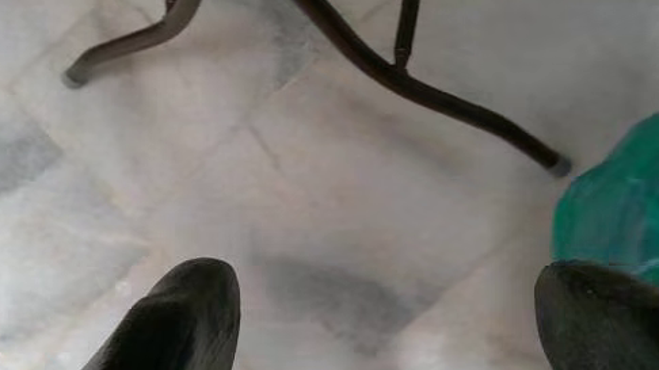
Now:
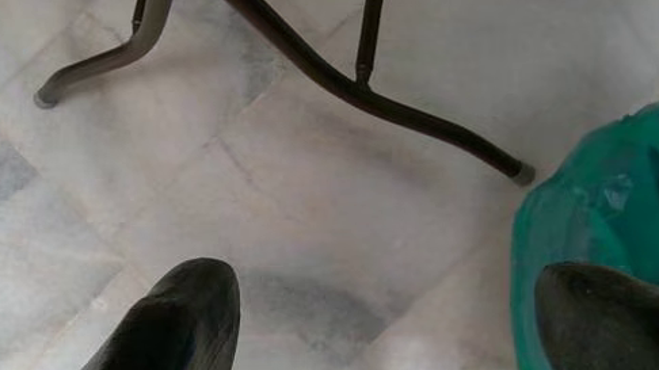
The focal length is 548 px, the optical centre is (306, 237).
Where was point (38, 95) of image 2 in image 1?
[66, 74]
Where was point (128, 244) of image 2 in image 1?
[153, 227]
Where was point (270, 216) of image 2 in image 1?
[298, 202]
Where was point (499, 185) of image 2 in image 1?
[535, 176]
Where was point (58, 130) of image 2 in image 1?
[85, 111]
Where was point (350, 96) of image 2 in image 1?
[387, 80]
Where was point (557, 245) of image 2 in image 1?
[606, 236]
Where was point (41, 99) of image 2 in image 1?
[69, 78]
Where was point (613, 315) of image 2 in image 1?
on the gripper
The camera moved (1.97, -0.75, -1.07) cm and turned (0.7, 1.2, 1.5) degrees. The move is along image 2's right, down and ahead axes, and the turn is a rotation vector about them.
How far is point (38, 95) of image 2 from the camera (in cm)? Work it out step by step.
Same point in image 1: (66, 74)
Lens distortion: small
With the camera's turn undone = (66, 74) rotated by (-0.7, -1.2, -1.5) degrees = (49, 86)
Shift in x = 49 − 38 = 11 px
Pixels from centre = 49 − 306 = -257 px
Depth = (focal length × move right − pixels from centre × move ahead) / shift = (548 × 1.97 − (-257) × (-1.07)) / 11 = (1079.56 − 274.99) / 11 = 804.57 / 11 = 73.1 cm
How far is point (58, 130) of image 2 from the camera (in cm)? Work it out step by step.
Same point in image 1: (85, 111)
Lens distortion: small
With the camera's turn undone = (85, 111) rotated by (-0.7, -1.2, -1.5) degrees = (69, 123)
Shift in x = 69 − 58 = 11 px
Pixels from centre = 69 − 306 = -237 px
Depth = (focal length × move right − pixels from centre × move ahead) / shift = (548 × 1.97 − (-237) × (-1.07)) / 11 = (1079.56 − 253.59) / 11 = 825.97 / 11 = 75.1 cm
